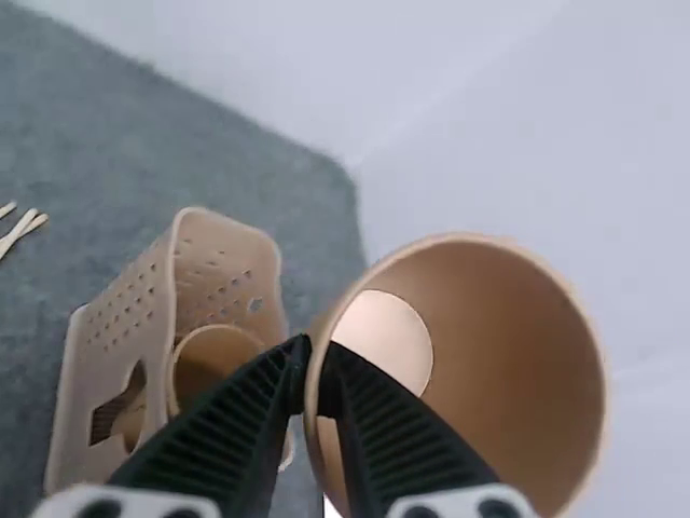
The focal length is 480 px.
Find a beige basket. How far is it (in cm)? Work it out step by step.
Position in the image: (211, 270)
Endpoints: (55, 413), (274, 243)
Size in the image = √((274 - 55)² + (413 - 243)²) = 277 px
Actual size ≈ 18.4 cm
Distance = focal length · actual size / size in the image = 480 · 18.4 / 277 = 31.9 cm
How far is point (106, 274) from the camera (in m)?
0.394
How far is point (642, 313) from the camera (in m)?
0.451
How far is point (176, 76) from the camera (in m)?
0.559
